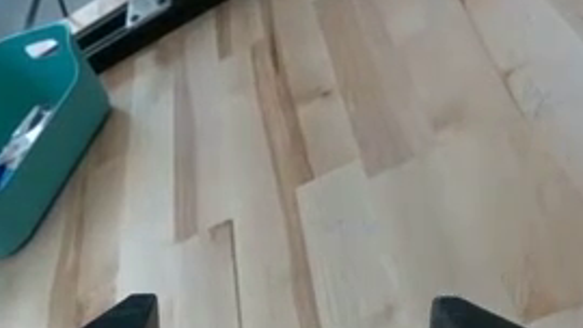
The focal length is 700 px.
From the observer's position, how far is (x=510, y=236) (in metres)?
0.333

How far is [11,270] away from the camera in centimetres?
51.6

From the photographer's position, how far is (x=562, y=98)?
0.377m

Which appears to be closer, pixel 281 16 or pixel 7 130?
pixel 281 16

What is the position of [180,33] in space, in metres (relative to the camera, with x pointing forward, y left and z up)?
(0.648, 0.105, 0.120)

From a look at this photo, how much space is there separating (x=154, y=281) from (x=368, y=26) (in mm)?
233

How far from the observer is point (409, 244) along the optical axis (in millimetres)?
356

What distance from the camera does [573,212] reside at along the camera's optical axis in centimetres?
32.6

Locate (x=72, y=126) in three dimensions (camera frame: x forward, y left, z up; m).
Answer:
(0.565, 0.182, 0.031)

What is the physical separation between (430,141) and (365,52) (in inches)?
4.40

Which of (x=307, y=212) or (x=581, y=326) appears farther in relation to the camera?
(x=307, y=212)

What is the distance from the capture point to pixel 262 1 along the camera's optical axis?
2.002ft

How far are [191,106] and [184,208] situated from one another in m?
0.112

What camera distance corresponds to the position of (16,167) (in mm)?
516

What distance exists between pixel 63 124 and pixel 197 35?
147mm

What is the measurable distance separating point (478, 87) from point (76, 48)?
331mm

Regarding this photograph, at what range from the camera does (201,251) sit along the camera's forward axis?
0.426 m

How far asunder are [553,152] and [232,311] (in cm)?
18.4

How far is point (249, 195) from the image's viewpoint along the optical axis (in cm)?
44.2

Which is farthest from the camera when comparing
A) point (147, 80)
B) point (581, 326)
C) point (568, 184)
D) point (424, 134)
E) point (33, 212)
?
point (147, 80)

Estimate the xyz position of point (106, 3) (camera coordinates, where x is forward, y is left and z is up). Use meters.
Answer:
(0.757, 0.203, 0.175)

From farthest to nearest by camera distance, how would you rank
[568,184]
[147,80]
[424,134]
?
1. [147,80]
2. [424,134]
3. [568,184]

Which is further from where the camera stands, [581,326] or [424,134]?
[424,134]
